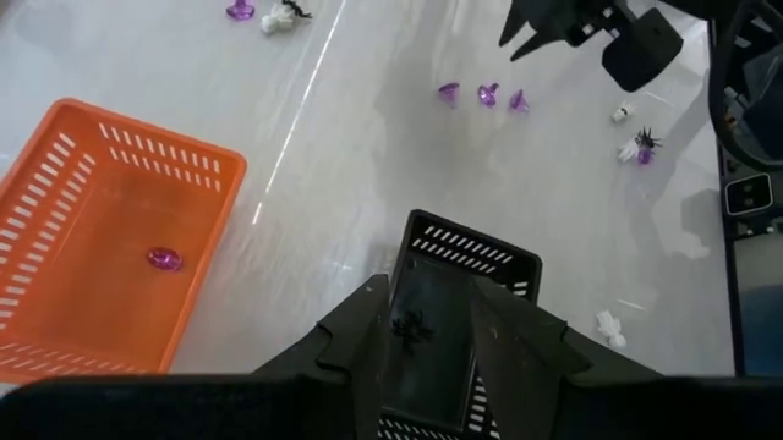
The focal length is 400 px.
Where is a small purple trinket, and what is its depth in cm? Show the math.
Pixel: (164, 258)
Edges: (147, 255), (182, 262)
Size in the image = sqrt((182 - 147)**2 + (262 - 255)**2) = 36 px
Actual size ~ 2.3 cm
Distance from the camera = focal length * actual size / size in the image = 400 * 2.3 / 36 = 25.6 cm
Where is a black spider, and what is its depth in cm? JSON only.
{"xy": [409, 329], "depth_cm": 31.5}
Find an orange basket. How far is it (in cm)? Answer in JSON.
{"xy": [118, 188], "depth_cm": 27.8}
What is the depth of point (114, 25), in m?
0.312
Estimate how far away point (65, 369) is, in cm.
21.6
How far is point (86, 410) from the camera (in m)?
0.036
